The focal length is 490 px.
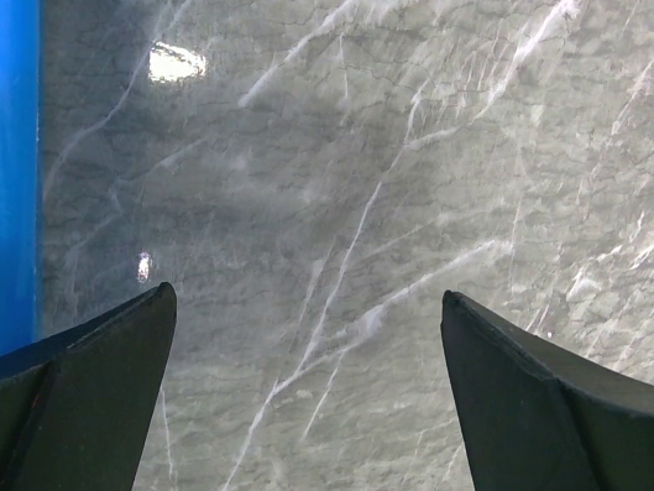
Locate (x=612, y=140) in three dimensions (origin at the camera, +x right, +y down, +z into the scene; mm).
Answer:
(163, -60, 274)

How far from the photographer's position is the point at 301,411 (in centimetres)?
27.1

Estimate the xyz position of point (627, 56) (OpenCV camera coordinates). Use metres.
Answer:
(0.164, -0.103, 0.261)

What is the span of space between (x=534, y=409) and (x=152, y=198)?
0.185m

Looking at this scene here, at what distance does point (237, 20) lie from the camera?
208 millimetres

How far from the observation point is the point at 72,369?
3.57 inches

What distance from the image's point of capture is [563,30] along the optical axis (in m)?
0.248

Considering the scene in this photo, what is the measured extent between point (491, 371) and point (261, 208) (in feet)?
0.497

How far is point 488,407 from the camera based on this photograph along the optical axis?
0.106 m

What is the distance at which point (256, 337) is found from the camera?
251mm

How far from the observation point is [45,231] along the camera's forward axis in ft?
0.693

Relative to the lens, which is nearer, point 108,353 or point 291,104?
point 108,353

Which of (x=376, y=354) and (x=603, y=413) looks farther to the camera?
(x=376, y=354)

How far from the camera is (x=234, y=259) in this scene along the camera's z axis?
0.237 meters

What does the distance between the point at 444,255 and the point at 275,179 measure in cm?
10.3

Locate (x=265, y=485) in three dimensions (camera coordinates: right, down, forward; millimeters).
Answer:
(-36, 138, 278)

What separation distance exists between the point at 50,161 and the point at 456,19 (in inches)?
7.76

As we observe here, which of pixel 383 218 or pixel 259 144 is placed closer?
pixel 259 144

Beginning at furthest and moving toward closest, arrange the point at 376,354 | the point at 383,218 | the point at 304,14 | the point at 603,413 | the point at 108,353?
the point at 376,354 > the point at 383,218 > the point at 304,14 > the point at 108,353 > the point at 603,413

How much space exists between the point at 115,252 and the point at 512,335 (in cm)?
18.1

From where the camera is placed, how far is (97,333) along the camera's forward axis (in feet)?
0.337

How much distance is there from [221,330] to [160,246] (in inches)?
2.09

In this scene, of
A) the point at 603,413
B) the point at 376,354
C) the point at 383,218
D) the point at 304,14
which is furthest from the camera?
the point at 376,354
